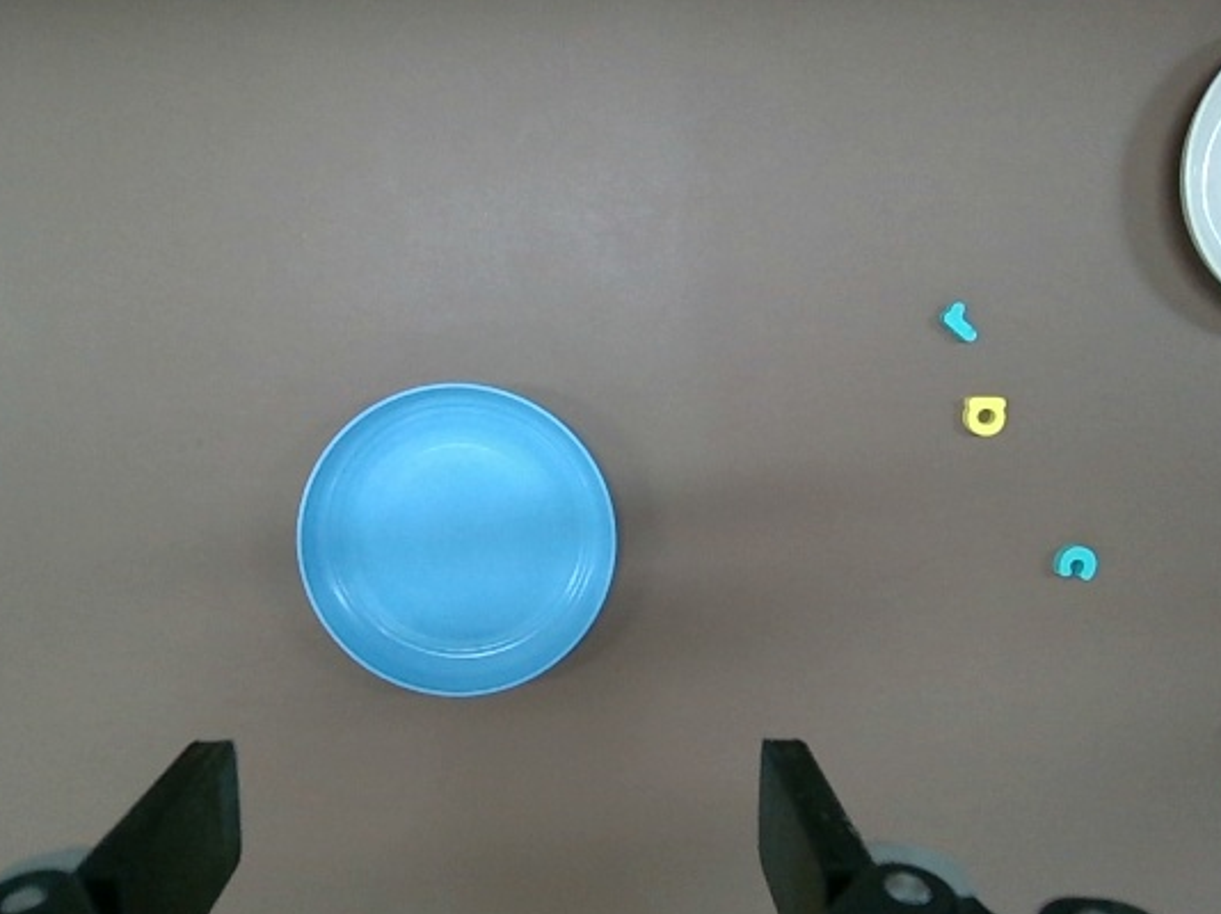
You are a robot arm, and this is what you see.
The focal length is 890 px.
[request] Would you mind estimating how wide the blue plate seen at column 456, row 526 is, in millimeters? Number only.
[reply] 199
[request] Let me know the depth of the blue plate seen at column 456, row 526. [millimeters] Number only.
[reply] 571
